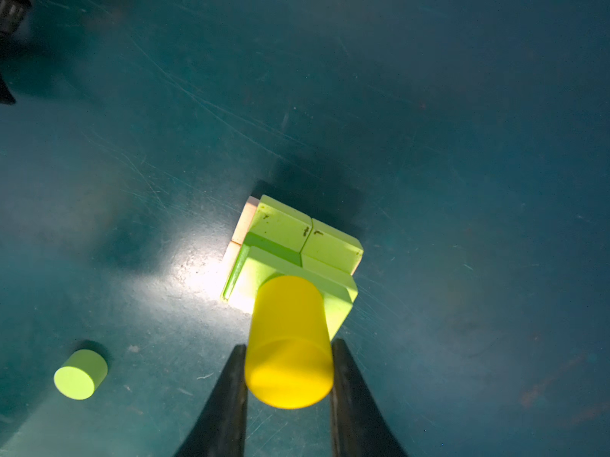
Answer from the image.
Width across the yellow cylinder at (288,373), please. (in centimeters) around 2.6 centimeters
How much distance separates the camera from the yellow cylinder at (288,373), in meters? around 0.079 meters
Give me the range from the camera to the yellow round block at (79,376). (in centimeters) around 18.7 centimeters
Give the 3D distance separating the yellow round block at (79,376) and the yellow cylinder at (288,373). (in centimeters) around 19.4 centimeters
